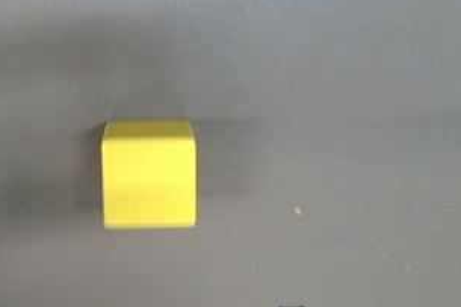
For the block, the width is 50 mm.
